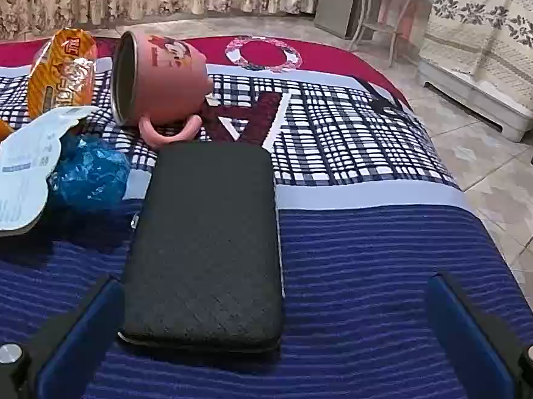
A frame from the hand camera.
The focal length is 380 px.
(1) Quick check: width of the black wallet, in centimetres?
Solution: around 8 centimetres
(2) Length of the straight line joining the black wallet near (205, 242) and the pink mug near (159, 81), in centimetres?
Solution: around 14 centimetres
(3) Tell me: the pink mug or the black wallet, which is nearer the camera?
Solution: the black wallet
